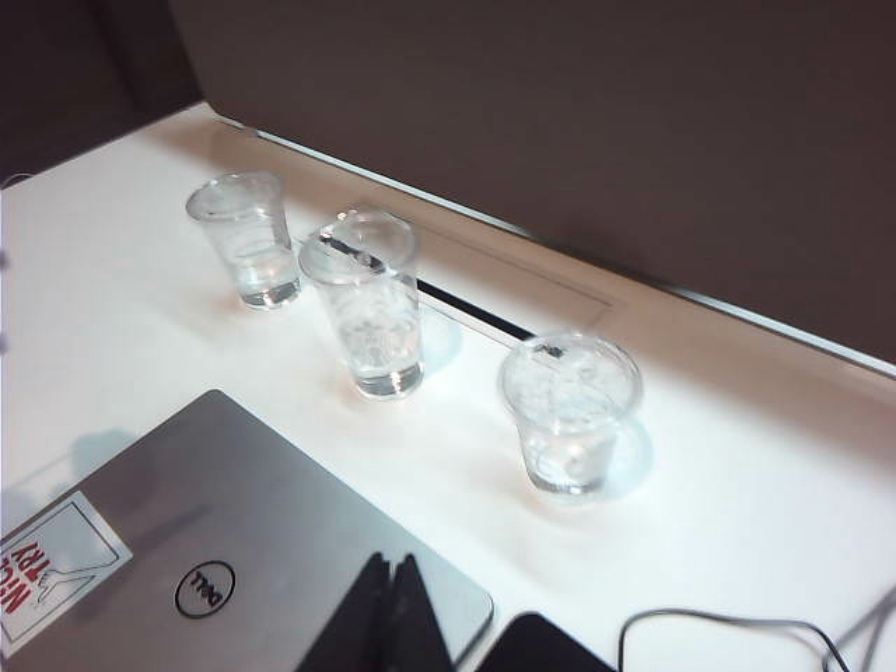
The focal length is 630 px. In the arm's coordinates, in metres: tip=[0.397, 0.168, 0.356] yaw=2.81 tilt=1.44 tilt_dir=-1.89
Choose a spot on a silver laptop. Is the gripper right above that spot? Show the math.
Silver laptop: at (231, 549)
Going straight down, the gripper lands: below the picture
Offset right in the picture ~ -0.173 m
Offset up in the picture ~ 0.199 m
Picture right, in the arm's axes = (cos(yaw), sin(yaw)) = (cos(2.81), sin(2.81)) = (-0.946, 0.326)
Picture up, in the arm's axes = (-sin(yaw), cos(yaw)) = (-0.326, -0.946)
Move = offset right * picture right + offset up * picture up = -0.173 * (-0.946, 0.326) + 0.199 * (-0.326, -0.946) = (0.099, -0.245) m
Target = tip + move = (0.397, 0.168) + (0.099, -0.245) = (0.496, -0.077) m
Length of the move = sqrt(0.099**2 + (-0.245)**2) = 0.264 m
Lined up (within 0.02 m)? 0.264 >= 0.02, so no
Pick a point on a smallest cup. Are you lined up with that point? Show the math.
Smallest cup: at (570, 385)
Going straight down, the gripper lands: below the picture
Offset right in the picture ~ 0.067 m
Offset up in the picture ~ 0.257 m
Picture right, in the arm's axes = (cos(yaw), sin(yaw)) = (cos(2.81), sin(2.81)) = (-0.946, 0.326)
Picture up, in the arm's axes = (-sin(yaw), cos(yaw)) = (-0.326, -0.946)
Move = offset right * picture right + offset up * picture up = 0.067 * (-0.946, 0.326) + 0.257 * (-0.326, -0.946) = (-0.147, -0.221) m
Target = tip + move = (0.397, 0.168) + (-0.147, -0.221) = (0.250, -0.053) m
Length of the move = sqrt((-0.147)**2 + (-0.221)**2) = 0.265 m
Lined up (within 0.02 m)? 0.265 >= 0.02, so no
